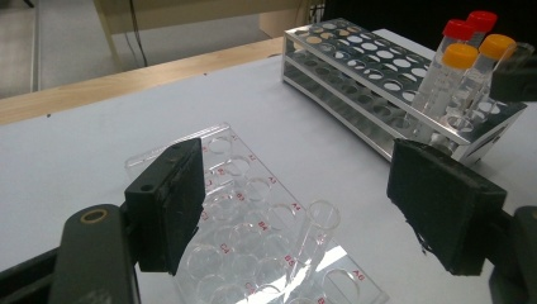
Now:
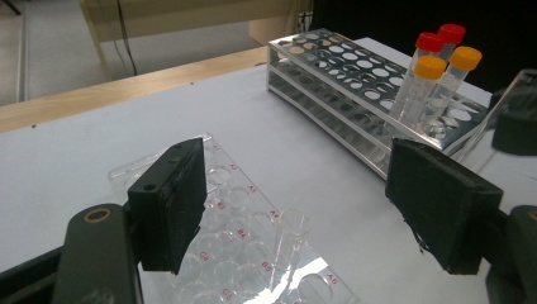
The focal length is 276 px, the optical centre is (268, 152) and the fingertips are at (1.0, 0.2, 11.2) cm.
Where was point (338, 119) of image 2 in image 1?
[357, 111]
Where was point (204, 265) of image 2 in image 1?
[224, 257]
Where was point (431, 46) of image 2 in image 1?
[460, 33]
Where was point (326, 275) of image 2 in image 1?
[352, 271]
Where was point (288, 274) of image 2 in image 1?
[310, 269]
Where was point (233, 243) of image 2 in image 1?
[253, 236]
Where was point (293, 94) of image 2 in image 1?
[308, 85]
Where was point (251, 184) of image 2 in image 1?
[271, 175]
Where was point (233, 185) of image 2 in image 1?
[252, 176]
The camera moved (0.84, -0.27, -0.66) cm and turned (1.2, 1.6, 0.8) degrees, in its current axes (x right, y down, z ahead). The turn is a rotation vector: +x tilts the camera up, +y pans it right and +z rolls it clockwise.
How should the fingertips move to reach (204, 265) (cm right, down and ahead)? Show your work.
Match in image 1: (224, 257)
Lens distortion: small
Without the rotation = (224, 257) rotated by (-1.2, -1.6, -0.8) degrees = (217, 265)
Shift in x = 217 - 204 = 13 px
Pixels from centre = 217 - 268 = -51 px
Depth = (focal length × move right - pixels from centre × move ahead) / shift = (276 × 0.84 - (-51) × (-0.66)) / 13 = (231.84 - 33.66) / 13 = 198.18 / 13 = 15.2 cm
Right of the camera = (x - centre x) × depth / focal length = (204 - 268) × 15.2 / 276 = -3.5 cm
Down from the camera = (y - centre y) × depth / focal length = (265 - 152) × 15.2 / 276 = 6.2 cm
Offset = (right, down, depth) - fingertips = (-3.5, 6.2, 15.2) - (1.0, 0.2, 11.2) = (-4.5, 6.0, 4.0) cm
Between the fingers? no
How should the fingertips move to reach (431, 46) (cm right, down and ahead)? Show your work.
Match in image 1: (460, 33)
Lens distortion: small
Without the rotation = (460, 33) rotated by (-1.2, -1.6, -0.8) degrees = (446, 39)
Shift in x = 446 - 431 = 15 px
Pixels from centre = 446 - 268 = 178 px
Depth = (focal length × move right - pixels from centre × move ahead) / shift = (276 × 0.84 - 178 × (-0.66)) / 15 = (231.84 - (-117.48)) / 15 = 349.32 / 15 = 23.3 cm
Right of the camera ≈ 13.9 cm
Down from the camera ≈ -9.1 cm
Offset = (right, down, depth) - fingertips = (13.9, -9.1, 23.3) - (1.0, 0.2, 11.2) = (12.9, -9.3, 12.1) cm
Between the fingers? no
